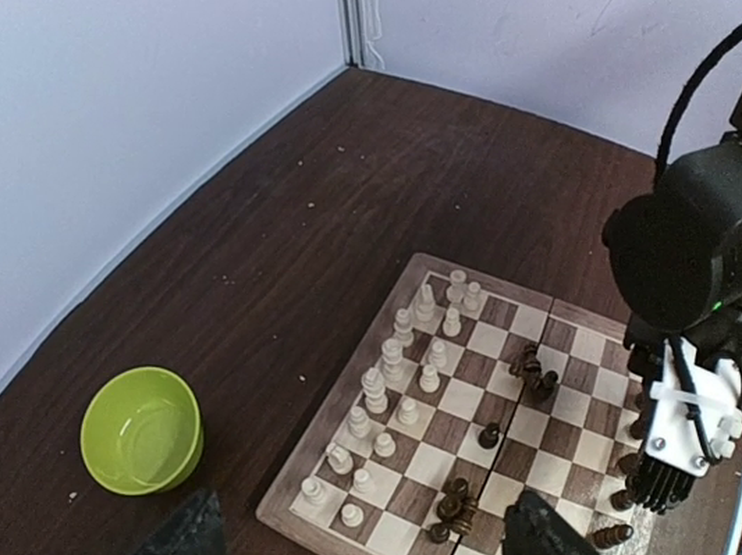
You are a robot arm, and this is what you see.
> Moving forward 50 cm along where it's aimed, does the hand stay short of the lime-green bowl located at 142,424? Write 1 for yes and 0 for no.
0
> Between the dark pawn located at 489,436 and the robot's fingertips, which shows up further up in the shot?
The dark pawn located at 489,436 is further up in the shot.
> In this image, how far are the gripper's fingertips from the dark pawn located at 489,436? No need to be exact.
Something like 25 cm.
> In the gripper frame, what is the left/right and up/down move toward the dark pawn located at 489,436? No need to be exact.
It's 9 cm to the right and 15 cm down in the gripper's frame.
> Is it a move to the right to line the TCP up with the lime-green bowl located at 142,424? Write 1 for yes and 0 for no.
0
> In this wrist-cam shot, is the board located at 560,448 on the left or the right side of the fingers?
Going by the photo, right.
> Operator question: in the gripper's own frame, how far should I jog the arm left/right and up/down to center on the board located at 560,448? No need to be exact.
To center the board located at 560,448 on the tool axis, the gripper moves 15 cm to the right and 17 cm down.
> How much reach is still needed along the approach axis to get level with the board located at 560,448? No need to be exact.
Around 18 cm to go.
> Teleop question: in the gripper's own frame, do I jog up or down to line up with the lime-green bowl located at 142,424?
Move down.
